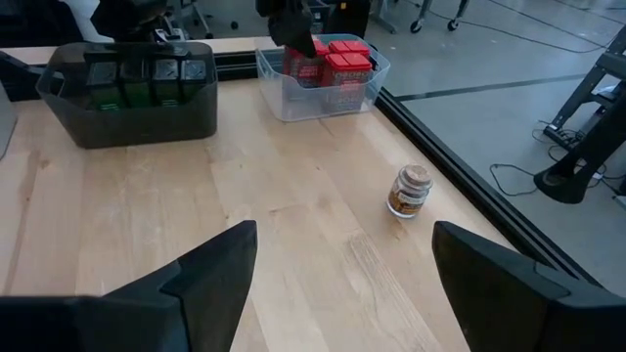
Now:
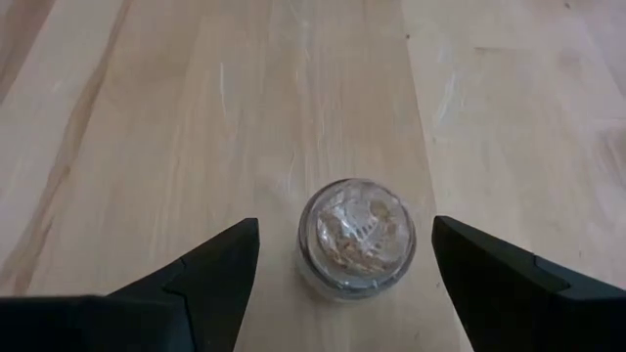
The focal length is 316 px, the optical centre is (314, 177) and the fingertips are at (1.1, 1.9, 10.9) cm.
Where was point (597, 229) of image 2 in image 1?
[351, 301]
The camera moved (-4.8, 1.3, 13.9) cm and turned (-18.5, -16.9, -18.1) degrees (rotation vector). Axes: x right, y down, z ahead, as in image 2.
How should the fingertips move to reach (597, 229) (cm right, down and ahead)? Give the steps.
Match in image 1: (351, 301)
Lens distortion: small
Without the rotation = (351, 301) rotated by (18.5, 16.9, 18.1) degrees = (419, 218)
Shift in x = 419 - 597 = -178 px
Pixels from centre = 419 - 314 = 105 px
Depth = (focal length * move right - pixels from centre * move ahead) / shift = (316 * (-4.8) - 105 * 13.9) / (-178) = (-1516.8 - 1459.5) / (-178) = -2976.3 / (-178) = 16.7 cm
Right of the camera: about 15.2 cm
Down from the camera: about 2.8 cm
Offset = (right, down, depth) - fingertips = (15.2, 2.8, 16.7) - (1.1, 1.9, 10.9) = (14.1, 0.9, 5.8) cm
Between the fingers? no
